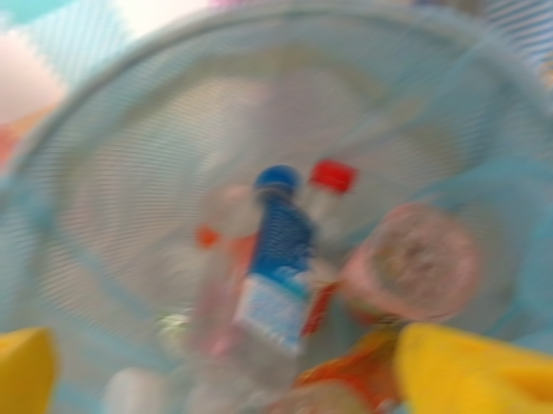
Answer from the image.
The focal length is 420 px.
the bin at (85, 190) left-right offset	Left: 3.4 inches.
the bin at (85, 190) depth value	10.3 inches.
